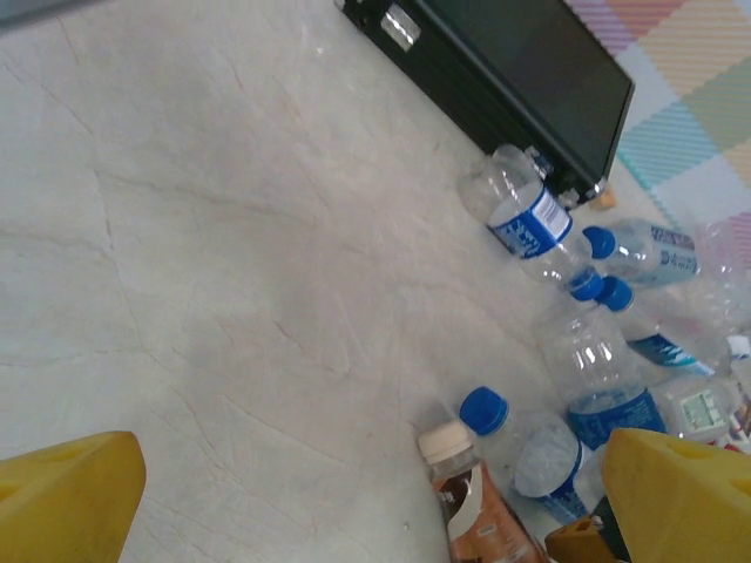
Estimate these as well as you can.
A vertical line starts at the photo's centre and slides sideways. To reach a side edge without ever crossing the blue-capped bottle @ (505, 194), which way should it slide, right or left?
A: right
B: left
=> B
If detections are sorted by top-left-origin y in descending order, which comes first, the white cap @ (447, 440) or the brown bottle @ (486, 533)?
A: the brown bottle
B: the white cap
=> A
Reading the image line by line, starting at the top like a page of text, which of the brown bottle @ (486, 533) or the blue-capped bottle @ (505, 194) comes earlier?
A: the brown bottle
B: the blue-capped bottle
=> B
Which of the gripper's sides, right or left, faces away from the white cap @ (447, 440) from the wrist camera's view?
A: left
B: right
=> A
